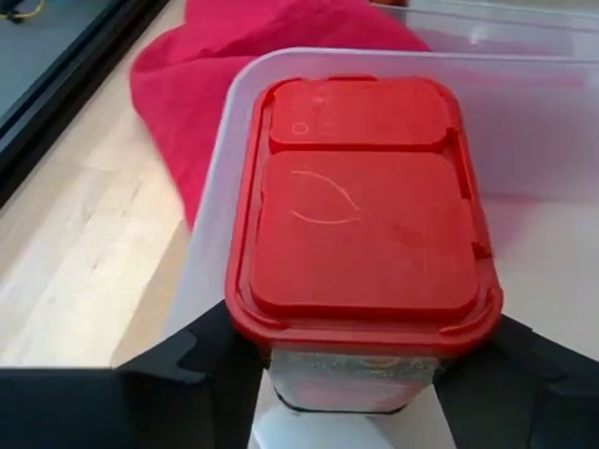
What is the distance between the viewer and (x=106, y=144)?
9.11 inches

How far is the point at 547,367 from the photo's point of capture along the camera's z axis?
61 millimetres

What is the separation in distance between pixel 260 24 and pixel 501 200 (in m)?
0.140

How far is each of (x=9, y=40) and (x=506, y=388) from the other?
260.3cm

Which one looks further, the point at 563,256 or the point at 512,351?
the point at 563,256

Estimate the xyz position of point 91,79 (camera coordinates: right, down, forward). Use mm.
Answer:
(-136, -95, 262)

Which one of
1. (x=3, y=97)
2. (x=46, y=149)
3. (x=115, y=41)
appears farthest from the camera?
(x=3, y=97)

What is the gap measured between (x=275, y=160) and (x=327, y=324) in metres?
0.033

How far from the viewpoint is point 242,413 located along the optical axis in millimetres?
79

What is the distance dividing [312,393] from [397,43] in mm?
139

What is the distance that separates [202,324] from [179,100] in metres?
0.152

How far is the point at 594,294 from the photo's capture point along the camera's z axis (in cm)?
16.1

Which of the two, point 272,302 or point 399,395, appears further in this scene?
point 399,395

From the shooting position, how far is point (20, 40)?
1.979 m

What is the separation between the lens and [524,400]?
0.061 m

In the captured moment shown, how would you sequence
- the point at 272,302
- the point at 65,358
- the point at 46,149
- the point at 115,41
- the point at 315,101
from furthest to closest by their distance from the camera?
the point at 115,41 → the point at 46,149 → the point at 65,358 → the point at 315,101 → the point at 272,302

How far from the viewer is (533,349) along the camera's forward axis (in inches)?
2.63

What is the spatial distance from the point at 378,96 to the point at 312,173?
0.025 metres

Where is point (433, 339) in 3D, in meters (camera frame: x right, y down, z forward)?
(0.021, 0.018, 0.063)

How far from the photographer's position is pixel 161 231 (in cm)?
19.4

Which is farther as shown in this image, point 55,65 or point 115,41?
point 115,41

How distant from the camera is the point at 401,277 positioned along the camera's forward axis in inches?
2.53

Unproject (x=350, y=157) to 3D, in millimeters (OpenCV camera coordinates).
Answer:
(10, -13, 78)
